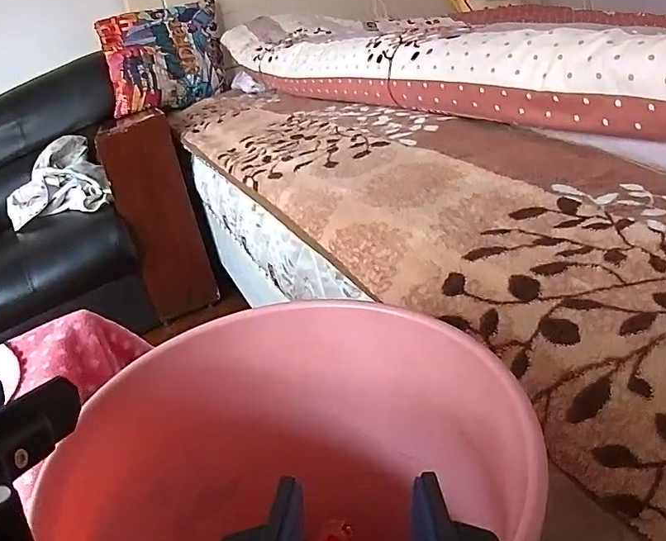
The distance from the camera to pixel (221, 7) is 1.61 m.
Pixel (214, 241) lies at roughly 1.35 m from the camera.
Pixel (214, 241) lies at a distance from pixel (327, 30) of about 0.66 m.
